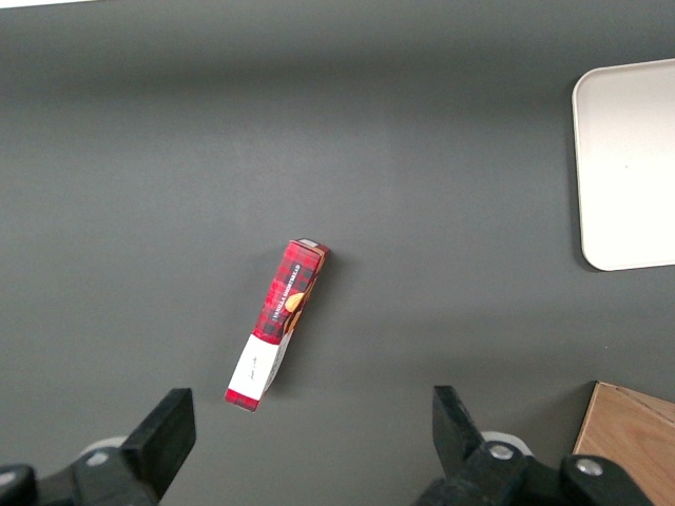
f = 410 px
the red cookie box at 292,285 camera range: 18.8 inches
